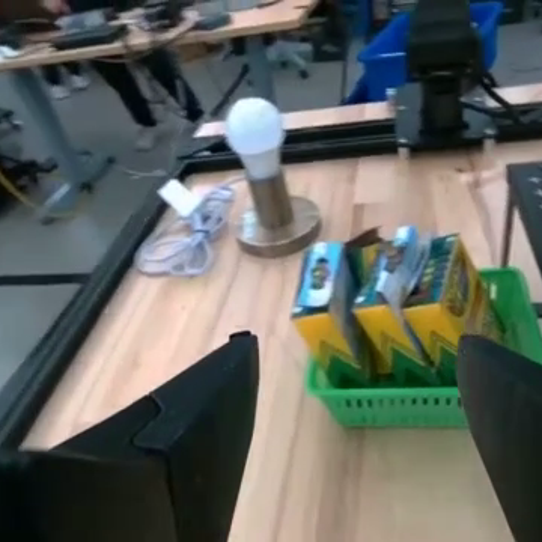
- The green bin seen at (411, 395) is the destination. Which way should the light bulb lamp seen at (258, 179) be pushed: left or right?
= right
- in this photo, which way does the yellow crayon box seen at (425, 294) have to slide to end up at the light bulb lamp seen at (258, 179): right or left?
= left
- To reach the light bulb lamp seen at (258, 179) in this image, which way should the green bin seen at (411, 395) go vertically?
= up
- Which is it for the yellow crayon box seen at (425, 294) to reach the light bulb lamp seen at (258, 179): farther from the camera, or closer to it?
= farther
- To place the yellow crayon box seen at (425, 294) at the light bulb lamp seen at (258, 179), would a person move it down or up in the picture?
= up
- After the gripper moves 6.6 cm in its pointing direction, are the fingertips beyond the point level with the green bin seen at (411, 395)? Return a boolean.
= False
